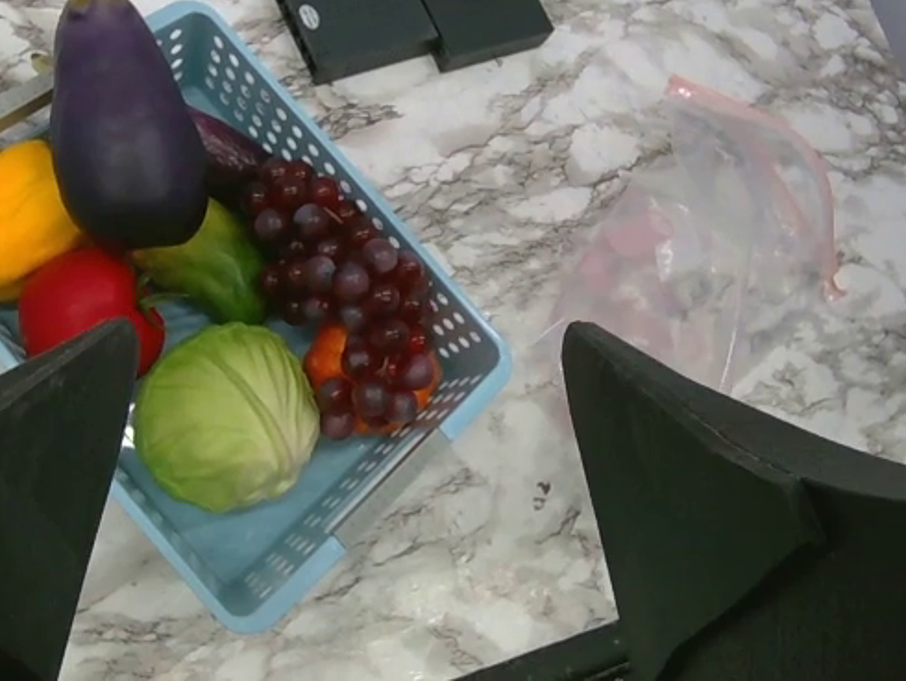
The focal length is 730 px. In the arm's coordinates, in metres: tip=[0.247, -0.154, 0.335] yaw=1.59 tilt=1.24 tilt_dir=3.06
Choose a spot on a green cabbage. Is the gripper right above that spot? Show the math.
Green cabbage: pixel (224, 417)
Where the gripper would land: (234, 440)
Offset right in the image ≈ -0.006 m
Offset up in the image ≈ 0.011 m
Image right, in the arm's axes = (cos(yaw), sin(yaw)) = (cos(1.59), sin(1.59)) = (-0.019, 1.000)
Image up, in the arm's axes = (-sin(yaw), cos(yaw)) = (-1.000, -0.019)
Move = offset right × image right + offset up × image up = -0.006 × (-0.019, 1.000) + 0.011 × (-1.000, -0.019) = (-0.011, -0.006) m
Target = tip + move = (0.247, -0.154) + (-0.011, -0.006) = (0.236, -0.160) m
Length of the move = √((-0.011)² + (-0.006)²) = 0.013 m
Lined up (within 0.02 m)? 0.013 < 0.02, so yes
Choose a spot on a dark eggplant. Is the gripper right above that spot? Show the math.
Dark eggplant: pixel (126, 145)
Where the gripper would land: (234, 440)
Offset right in the image ≈ -0.064 m
Offset up in the image ≈ 0.132 m
Image right, in the arm's axes = (cos(yaw), sin(yaw)) = (cos(1.59), sin(1.59)) = (-0.019, 1.000)
Image up, in the arm's axes = (-sin(yaw), cos(yaw)) = (-1.000, -0.019)
Move = offset right × image right + offset up × image up = -0.064 × (-0.019, 1.000) + 0.132 × (-1.000, -0.019) = (-0.131, -0.067) m
Target = tip + move = (0.247, -0.154) + (-0.131, -0.067) = (0.116, -0.221) m
Length of the move = √((-0.131)² + (-0.067)²) = 0.147 m
Lined up (within 0.02 m)? 0.147 ≥ 0.02, so no
